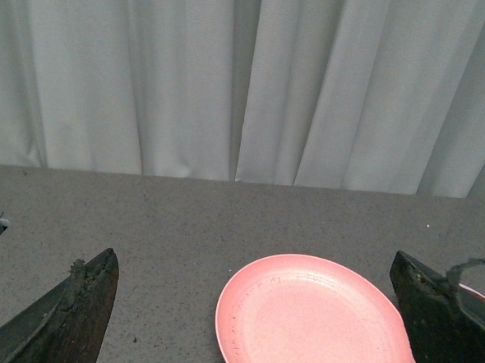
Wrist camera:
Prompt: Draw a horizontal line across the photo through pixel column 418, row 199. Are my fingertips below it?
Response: Yes.

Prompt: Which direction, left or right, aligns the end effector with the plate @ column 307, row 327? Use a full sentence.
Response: Measured against the claw, the plate @ column 307, row 327 lies right.

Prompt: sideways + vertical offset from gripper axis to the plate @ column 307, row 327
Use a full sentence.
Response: To line the gripper up with the plate @ column 307, row 327 in its own frame, it should move 3.7 in right and 10.6 in down.

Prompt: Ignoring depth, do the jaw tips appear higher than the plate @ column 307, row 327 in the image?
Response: Yes.

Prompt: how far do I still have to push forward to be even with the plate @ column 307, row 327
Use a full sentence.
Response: The axial distance from the jaws to the plate @ column 307, row 327 is 7.5 in.

